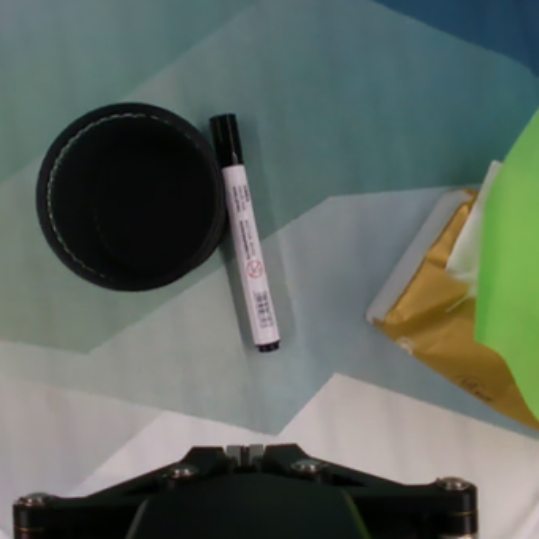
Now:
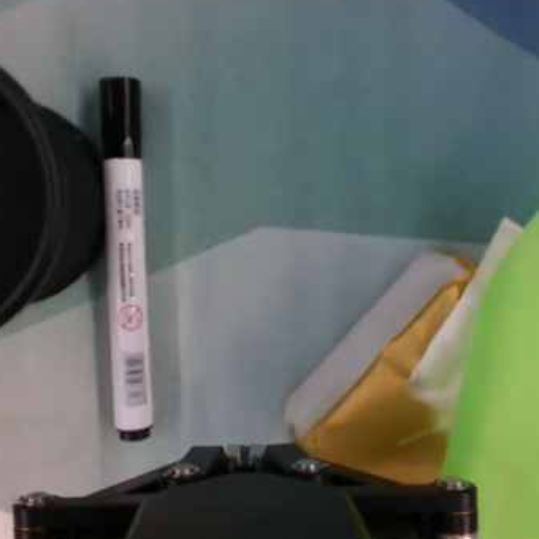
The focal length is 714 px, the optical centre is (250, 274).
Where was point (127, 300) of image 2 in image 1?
[250, 258]
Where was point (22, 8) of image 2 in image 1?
[152, 81]
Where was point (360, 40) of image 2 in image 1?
[375, 61]
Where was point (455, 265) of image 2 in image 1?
[464, 194]
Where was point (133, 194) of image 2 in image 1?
[243, 188]
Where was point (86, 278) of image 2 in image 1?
[219, 250]
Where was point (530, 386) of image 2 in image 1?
[522, 256]
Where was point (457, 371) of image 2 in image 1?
[475, 258]
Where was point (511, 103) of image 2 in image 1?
[485, 85]
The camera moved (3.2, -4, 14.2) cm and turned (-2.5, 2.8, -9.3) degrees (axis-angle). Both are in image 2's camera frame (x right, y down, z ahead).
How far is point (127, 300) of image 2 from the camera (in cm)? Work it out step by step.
Same point in image 1: (250, 258)
Lens distortion: small
Corrected for the turn = (250, 258) rotated by (2.5, -2.8, 9.3) degrees = (220, 224)
Disparity in x = 220 - 127 = 93 px
Pixels from centre = 220 - 250 = -30 px
Depth = (focal length * move right - pixels from centre * move ahead) / disparity = (714 * 3.2 - (-30) * 14.2) / 93 = (2284.8 - (-426)) / 93 = 2710.8 / 93 = 29.1 cm
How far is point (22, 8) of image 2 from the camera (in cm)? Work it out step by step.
Same point in image 1: (152, 81)
Lens distortion: small
Corrected for the turn = (152, 81) rotated by (2.5, -2.8, 9.3) degrees = (151, 29)
Disparity in x = 151 - 22 = 129 px
Pixels from centre = 151 - 250 = -99 px
Depth = (focal length * move right - pixels from centre * move ahead) / disparity = (714 * 3.2 - (-99) * 14.2) / 129 = (2284.8 - (-1405.8)) / 129 = 3690.6 / 129 = 28.6 cm
